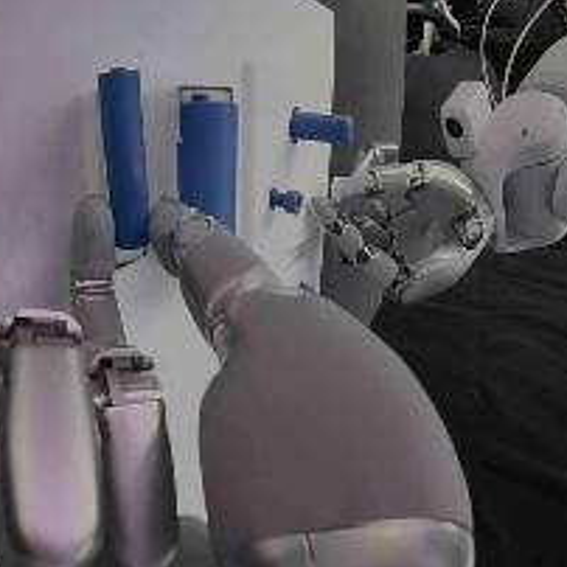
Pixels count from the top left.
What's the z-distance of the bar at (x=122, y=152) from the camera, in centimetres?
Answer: 12.0 cm.
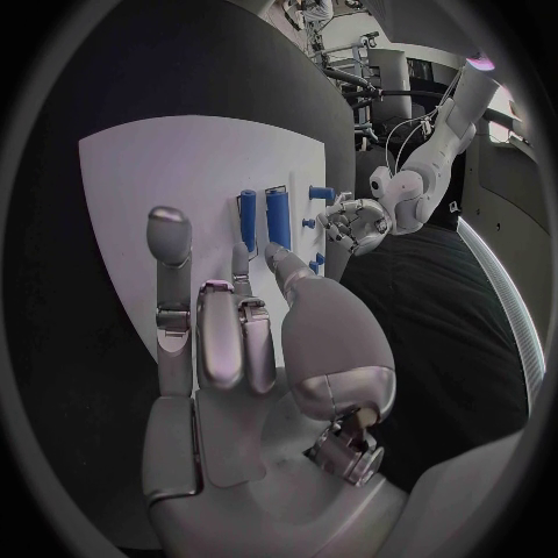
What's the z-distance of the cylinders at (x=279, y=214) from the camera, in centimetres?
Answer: 16.3 cm.
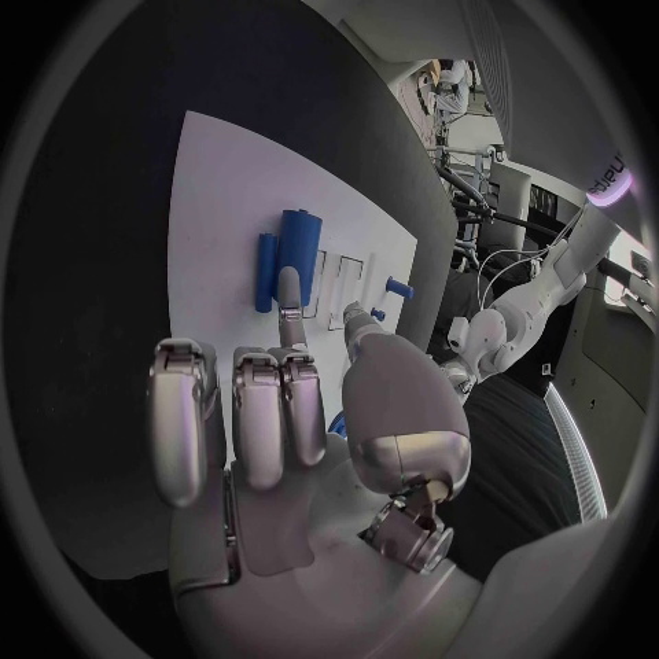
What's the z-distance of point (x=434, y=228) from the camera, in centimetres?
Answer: 39.3 cm.
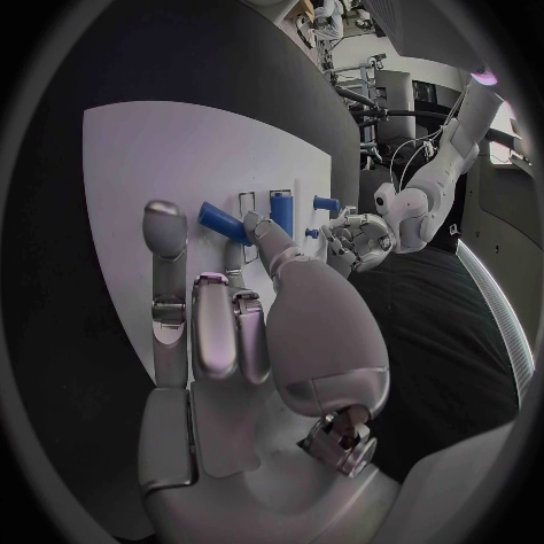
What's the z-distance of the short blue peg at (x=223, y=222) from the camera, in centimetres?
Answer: 11.5 cm.
